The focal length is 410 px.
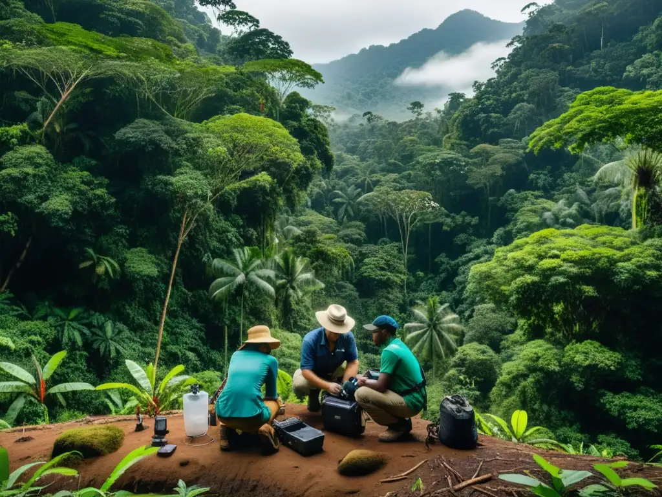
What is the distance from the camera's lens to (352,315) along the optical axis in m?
25.9

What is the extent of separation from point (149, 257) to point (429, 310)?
13409mm

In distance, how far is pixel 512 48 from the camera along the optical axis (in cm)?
4022

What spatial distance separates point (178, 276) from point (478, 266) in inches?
432

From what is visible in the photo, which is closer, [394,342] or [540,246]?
[394,342]

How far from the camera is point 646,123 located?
10031 millimetres

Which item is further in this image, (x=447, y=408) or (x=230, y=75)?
(x=230, y=75)

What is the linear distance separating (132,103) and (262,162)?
520 cm

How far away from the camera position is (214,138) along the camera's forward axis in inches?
571

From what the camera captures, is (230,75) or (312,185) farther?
(312,185)

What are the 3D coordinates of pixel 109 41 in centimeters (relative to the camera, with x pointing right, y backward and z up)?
(-825, -1515, 770)

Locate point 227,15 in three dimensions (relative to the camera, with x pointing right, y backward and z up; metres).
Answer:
(-6.87, -26.91, 15.43)

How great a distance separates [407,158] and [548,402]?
103 feet

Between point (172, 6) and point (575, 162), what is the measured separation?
3340 centimetres

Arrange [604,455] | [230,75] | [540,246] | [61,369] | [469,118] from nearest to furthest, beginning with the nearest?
[604,455] < [61,369] < [540,246] < [230,75] < [469,118]

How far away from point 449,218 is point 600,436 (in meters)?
23.3

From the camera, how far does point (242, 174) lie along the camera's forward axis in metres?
17.6

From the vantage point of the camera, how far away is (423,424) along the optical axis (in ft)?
12.9

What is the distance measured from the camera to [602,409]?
11.3 m

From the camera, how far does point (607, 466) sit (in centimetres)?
223

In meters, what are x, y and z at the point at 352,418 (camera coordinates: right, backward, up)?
(0.18, -3.43, -1.43)

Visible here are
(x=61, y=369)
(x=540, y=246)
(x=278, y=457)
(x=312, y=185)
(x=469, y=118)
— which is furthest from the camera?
(x=469, y=118)

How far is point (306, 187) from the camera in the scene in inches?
831
